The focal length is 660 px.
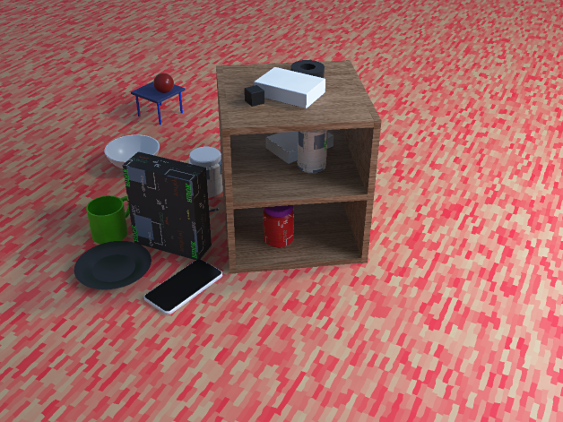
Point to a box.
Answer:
(291,87)

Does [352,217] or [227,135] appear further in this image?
[352,217]

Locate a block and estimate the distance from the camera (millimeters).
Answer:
(254, 95), 1237 millimeters

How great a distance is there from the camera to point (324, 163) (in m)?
1.36

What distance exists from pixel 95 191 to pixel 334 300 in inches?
26.62

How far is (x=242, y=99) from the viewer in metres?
1.27

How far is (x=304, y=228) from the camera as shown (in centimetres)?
148.2

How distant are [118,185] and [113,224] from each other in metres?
0.24

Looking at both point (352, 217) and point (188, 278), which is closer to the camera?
point (188, 278)

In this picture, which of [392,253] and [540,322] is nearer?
[540,322]

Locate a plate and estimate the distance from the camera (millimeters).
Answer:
[112,265], 1392 millimeters

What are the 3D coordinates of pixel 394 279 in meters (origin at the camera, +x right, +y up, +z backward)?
(0.232, -0.142, -1.362)

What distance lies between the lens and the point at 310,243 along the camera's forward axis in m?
1.44

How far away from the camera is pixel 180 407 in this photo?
3.636 ft

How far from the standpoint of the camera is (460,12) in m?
2.71

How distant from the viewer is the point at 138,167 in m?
1.33

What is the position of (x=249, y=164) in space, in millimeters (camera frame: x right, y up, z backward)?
(-67, 98, -1391)

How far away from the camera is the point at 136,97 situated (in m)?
1.90

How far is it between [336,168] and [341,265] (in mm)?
205

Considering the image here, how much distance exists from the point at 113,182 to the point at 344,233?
60.0 cm
